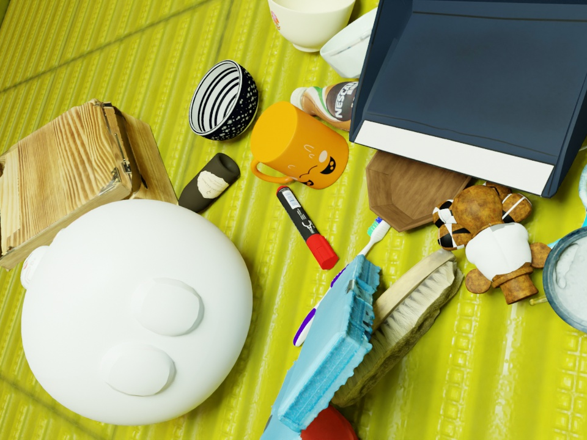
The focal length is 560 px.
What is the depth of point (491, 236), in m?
0.461
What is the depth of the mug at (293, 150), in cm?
69.6
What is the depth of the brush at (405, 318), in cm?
54.5
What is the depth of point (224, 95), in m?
0.814
